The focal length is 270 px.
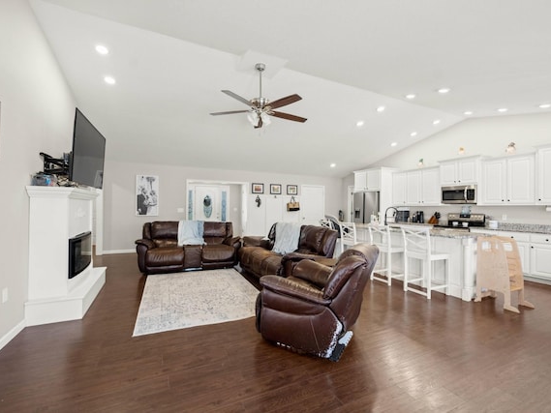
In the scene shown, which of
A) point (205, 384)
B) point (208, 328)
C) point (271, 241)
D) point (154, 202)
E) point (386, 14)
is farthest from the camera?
point (154, 202)

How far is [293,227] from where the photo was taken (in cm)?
489

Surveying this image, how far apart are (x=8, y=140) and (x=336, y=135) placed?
19.4 feet

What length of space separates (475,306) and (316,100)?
404 centimetres

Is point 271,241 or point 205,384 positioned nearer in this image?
point 205,384

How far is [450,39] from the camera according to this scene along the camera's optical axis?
8.49 feet

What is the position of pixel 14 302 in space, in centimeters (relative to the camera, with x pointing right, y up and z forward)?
(-247, -91, 254)

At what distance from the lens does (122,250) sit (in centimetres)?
707

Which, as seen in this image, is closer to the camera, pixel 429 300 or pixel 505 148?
pixel 429 300

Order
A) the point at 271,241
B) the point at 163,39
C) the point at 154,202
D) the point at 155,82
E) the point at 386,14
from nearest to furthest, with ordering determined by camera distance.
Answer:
the point at 386,14, the point at 163,39, the point at 155,82, the point at 271,241, the point at 154,202

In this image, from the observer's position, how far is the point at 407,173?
7328 millimetres

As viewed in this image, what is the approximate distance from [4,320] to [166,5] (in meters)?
3.19

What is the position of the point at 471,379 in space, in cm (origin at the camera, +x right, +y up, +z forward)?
(140, -124, 191)

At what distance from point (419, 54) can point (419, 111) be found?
10.6 feet

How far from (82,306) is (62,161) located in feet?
5.85

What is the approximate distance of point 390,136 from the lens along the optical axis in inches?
275

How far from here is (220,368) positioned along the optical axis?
2.04 meters

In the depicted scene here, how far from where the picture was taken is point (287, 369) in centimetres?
201

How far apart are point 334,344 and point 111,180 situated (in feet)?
23.3

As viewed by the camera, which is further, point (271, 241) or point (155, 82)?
point (271, 241)

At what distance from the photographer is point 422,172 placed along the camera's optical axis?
6878 millimetres

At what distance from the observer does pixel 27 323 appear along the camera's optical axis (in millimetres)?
2746

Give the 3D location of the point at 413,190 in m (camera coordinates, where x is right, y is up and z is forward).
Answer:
(3.69, 0.44, 7.11)
